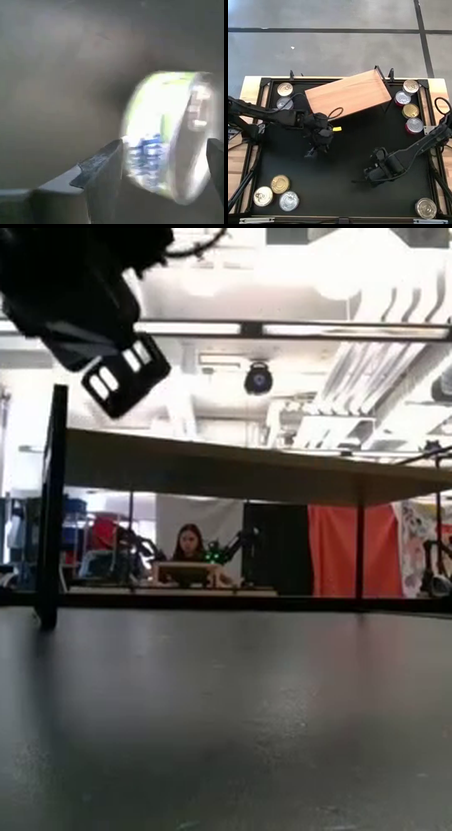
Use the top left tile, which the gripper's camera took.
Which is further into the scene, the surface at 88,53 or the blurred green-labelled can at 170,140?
the surface at 88,53
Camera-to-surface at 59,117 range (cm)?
~20.1 cm
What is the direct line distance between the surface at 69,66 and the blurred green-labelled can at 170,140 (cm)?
~11.6 cm
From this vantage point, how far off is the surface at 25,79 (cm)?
~19.8 cm
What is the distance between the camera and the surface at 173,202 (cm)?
~20.2 cm
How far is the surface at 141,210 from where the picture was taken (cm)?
~21.1 cm
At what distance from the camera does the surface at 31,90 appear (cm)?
~19.9 cm
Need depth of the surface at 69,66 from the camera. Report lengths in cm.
~18.7 cm
